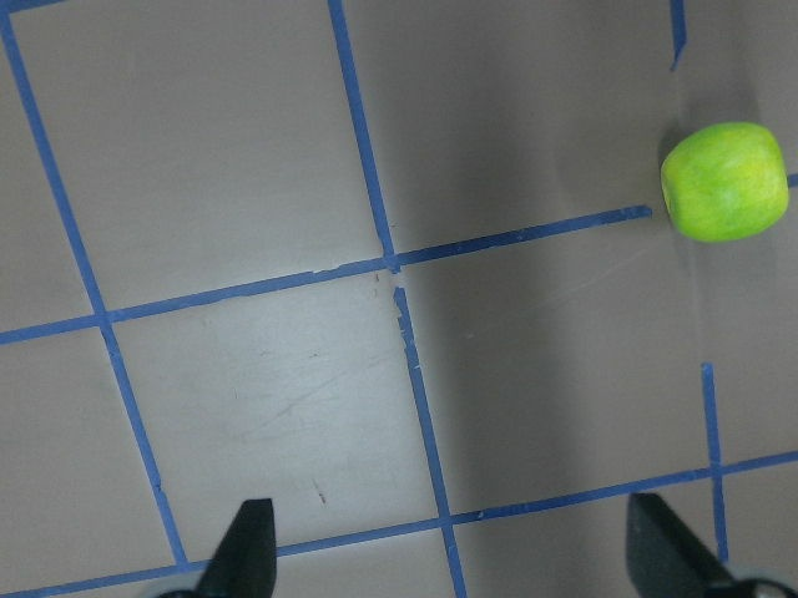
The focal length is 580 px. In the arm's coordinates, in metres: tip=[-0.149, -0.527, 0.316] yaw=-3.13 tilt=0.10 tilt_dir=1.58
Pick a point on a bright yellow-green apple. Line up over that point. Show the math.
Bright yellow-green apple: at (725, 180)
Where the gripper would land: (417, 291)
Offset right in the picture ≈ 0.206 m
Offset up in the picture ≈ 0.088 m
Picture right, in the arm's axes = (cos(yaw), sin(yaw)) = (cos(-3.13), sin(-3.13)) = (-1.000, -0.012)
Picture up, in the arm's axes = (-sin(yaw), cos(yaw)) = (0.012, -1.000)
Move = offset right × picture right + offset up × picture up = 0.206 × (-1.000, -0.012) + 0.088 × (0.012, -1.000) = (-0.205, -0.090) m
New position = tip + move = (-0.149, -0.527) + (-0.205, -0.090) = (-0.354, -0.617) m
Distance to move = √((-0.205)² + (-0.090)²) = 0.224 m
Lined up before moving (within 0.02 m)? 0.224 ≥ 0.02, so no
